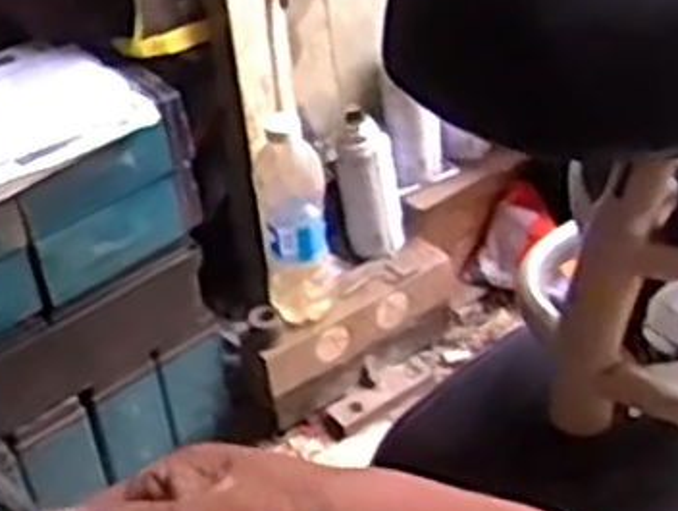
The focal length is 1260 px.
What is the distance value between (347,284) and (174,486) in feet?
3.215

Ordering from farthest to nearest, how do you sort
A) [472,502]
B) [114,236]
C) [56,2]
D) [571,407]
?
1. [56,2]
2. [114,236]
3. [571,407]
4. [472,502]

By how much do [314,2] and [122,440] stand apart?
1.519ft

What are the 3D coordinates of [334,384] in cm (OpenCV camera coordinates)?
(-0.5, 13.8, 134.8)

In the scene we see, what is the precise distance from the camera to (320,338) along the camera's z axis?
1.302 metres

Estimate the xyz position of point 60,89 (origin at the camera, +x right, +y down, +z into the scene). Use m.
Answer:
(-0.244, -0.145, 1.101)

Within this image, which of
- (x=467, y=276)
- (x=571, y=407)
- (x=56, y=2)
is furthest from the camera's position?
(x=467, y=276)

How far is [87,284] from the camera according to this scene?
1.130 metres

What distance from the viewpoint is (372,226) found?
1.381m

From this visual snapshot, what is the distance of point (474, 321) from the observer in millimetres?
1475

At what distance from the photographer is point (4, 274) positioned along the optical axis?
3.478ft

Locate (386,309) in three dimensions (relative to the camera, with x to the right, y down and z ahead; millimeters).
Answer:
(54, 62, 1453)

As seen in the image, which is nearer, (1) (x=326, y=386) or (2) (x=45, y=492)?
(2) (x=45, y=492)

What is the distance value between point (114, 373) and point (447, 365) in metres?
0.400

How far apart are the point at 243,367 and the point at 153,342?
119mm

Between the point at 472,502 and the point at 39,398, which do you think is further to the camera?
the point at 39,398

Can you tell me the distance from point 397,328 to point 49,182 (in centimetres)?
46.7

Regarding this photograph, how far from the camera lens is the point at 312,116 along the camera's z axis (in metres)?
1.305

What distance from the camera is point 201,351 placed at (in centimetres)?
130.1

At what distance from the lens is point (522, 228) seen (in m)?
1.461

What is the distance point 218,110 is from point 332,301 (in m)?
0.236

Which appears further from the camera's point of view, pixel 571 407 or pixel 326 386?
pixel 326 386

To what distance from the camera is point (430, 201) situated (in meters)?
1.394
